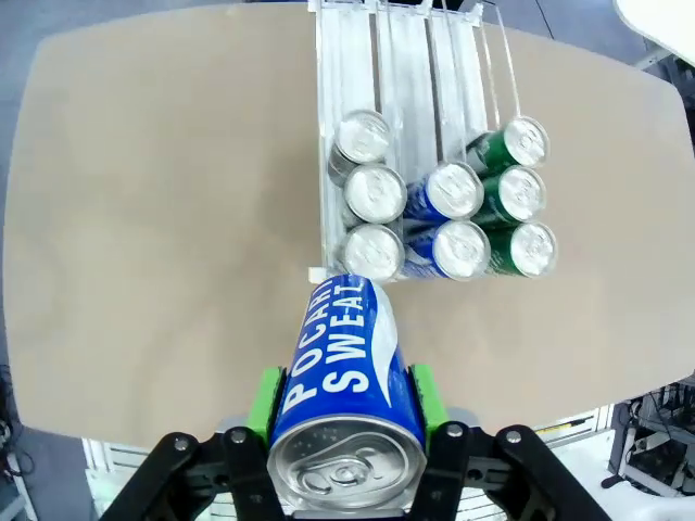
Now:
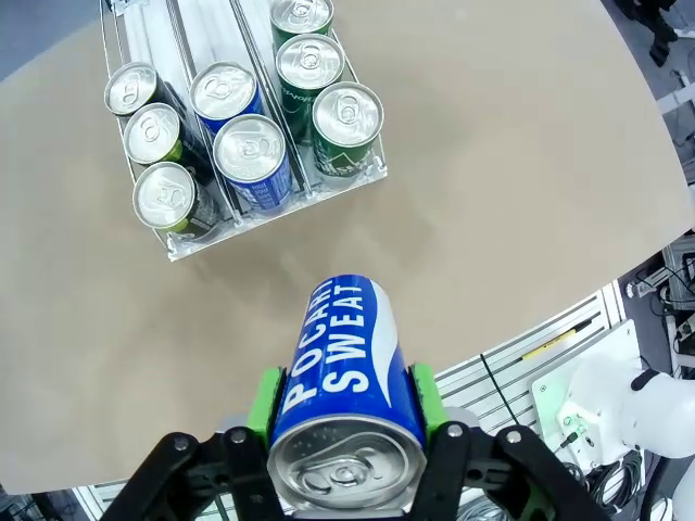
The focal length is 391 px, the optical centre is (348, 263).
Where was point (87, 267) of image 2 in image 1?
[219, 254]
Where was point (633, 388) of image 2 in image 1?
[603, 485]
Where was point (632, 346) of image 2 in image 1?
[607, 451]
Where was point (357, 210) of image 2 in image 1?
[475, 294]
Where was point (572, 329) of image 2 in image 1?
[569, 423]
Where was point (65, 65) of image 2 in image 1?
[245, 37]
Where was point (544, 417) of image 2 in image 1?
hidden
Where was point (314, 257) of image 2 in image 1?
[431, 321]
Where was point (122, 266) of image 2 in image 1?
[258, 268]
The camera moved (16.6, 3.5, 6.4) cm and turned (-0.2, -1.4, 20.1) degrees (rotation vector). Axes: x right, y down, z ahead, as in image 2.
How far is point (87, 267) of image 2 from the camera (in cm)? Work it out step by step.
In image 1: (219, 254)
Lens distortion: too large to triangulate
Depth ≈ 38.1 cm
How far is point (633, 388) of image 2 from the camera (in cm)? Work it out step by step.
In image 1: (603, 485)
Lens distortion: too large to triangulate
Depth ≈ 43.1 cm
